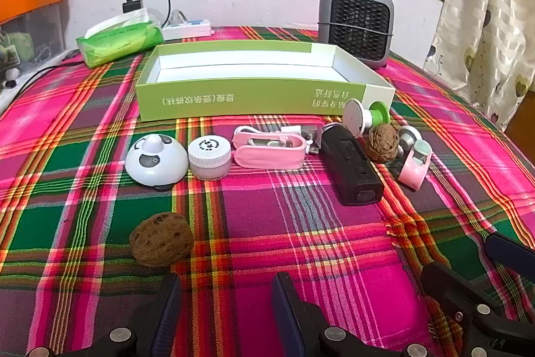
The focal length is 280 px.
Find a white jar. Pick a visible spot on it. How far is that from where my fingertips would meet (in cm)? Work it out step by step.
Where the fingertips would meet: at (226, 282), depth ≈ 13.1 cm
White jar: at (209, 157), depth ≈ 16.5 cm
Ahead = object depth - fingertip depth = 16.5 - 13.1 = 3.4 cm
Right of the fingertips ≈ -1.0 cm
Down from the fingertips ≈ -6.6 cm
Distance = sqrt(ahead^2 + right^2 + down^2) = sqrt(3.4^2 + (-1.0)^2 + (-6.6)^2) = 7.5 cm
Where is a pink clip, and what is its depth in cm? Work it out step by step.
Position in the image: (270, 150)
Opposite edges: (235, 147), (305, 154)
Span in the image = sqrt((305 - 235)^2 + (154 - 147)^2) = 70 px
Real span ≈ 4.6 cm
Distance = focal length * real span / span in the image = 280 * 4.6 / 70 = 18.4 cm
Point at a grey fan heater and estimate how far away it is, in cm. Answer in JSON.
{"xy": [356, 23], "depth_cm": 31.3}
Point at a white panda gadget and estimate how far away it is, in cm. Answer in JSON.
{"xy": [156, 160], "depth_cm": 16.7}
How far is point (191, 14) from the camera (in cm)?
55.6
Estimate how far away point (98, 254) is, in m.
0.140
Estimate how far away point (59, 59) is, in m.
0.492
